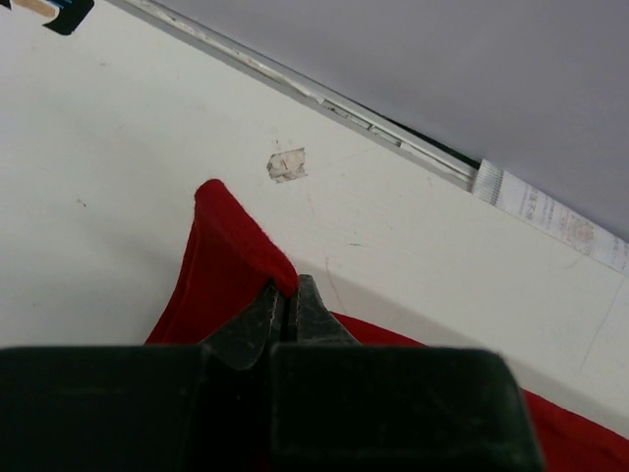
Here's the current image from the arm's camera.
> As seen in the photo, which lies farther from the camera: the surface at (602, 49) or the surface at (474, 389)? Answer in JSON.
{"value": "surface at (602, 49)"}
> How much distance separates the camera from the surface at (615, 298) (cm)? Answer in JSON.
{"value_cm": 32.4}
> distance from camera to the surface at (76, 169) (cm)? Answer in JSON.
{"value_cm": 21.6}
> the camera and the surface at (263, 202) less than 50 cm apart? Answer in JSON.
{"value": true}
> How long would a straight line from the surface at (615, 298) to the surface at (76, 169) be (cm)? Answer in JSON.
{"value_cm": 41.7}
